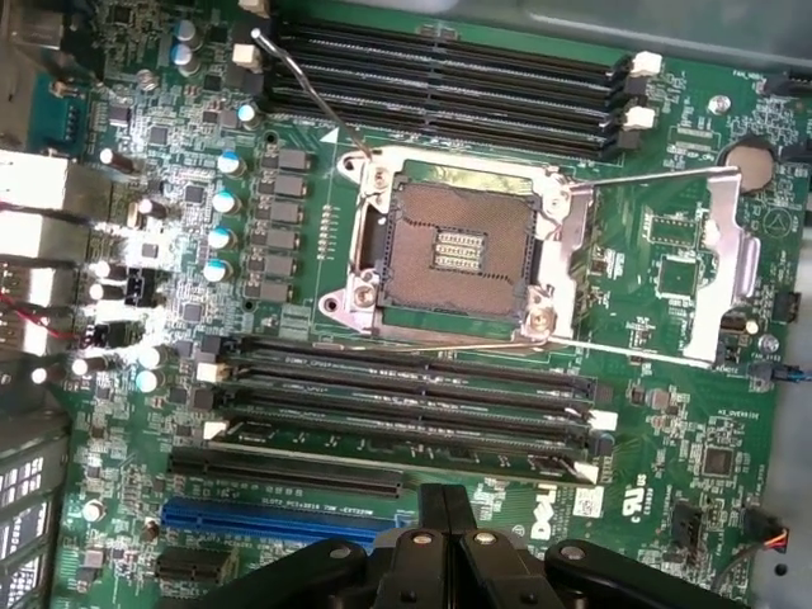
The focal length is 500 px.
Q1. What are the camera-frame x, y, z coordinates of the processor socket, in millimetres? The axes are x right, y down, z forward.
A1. (22, -26, 203)

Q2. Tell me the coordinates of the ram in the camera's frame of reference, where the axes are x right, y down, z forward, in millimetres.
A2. (-4, 52, 182)

